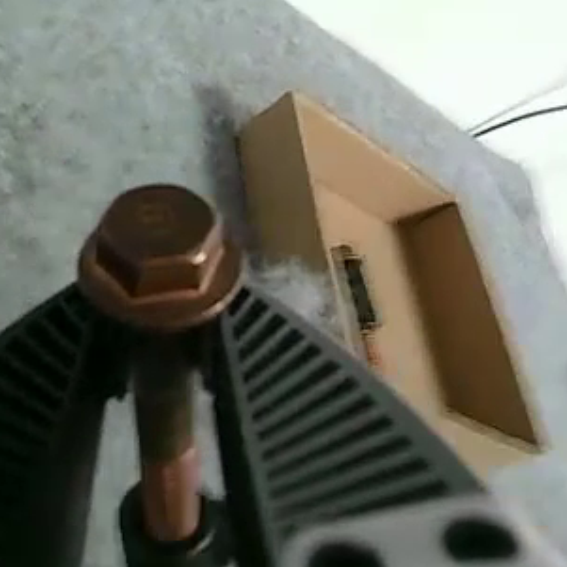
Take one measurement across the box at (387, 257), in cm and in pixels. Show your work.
Real size ≈ 20.2 cm
Edges: (260, 115), (536, 422)
Size in pixels = √((536 - 260)² + (422 - 115)²) = 413 px
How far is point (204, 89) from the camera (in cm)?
44.3
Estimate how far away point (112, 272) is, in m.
0.114
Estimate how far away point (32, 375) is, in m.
0.104
